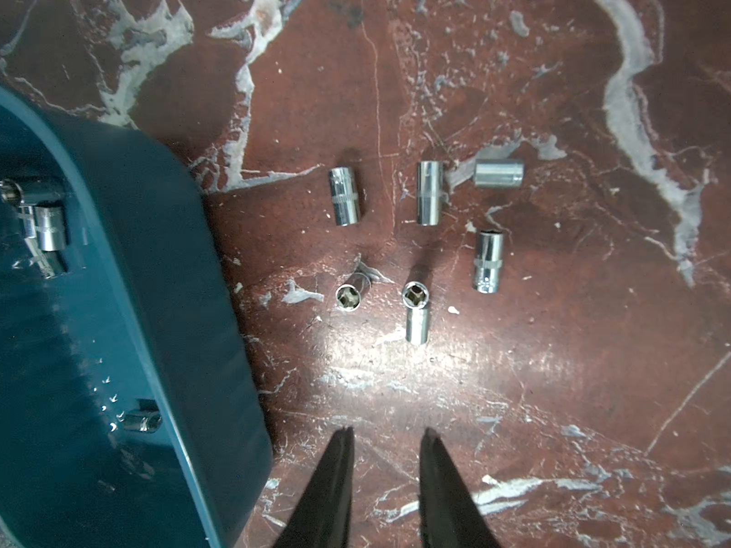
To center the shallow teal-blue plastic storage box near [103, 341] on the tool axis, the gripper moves 19.9 cm left and 5.1 cm down.
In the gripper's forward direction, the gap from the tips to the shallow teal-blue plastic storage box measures 10.8 cm.
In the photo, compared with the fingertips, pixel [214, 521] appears lower.
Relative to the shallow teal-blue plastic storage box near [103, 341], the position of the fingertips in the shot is lower.
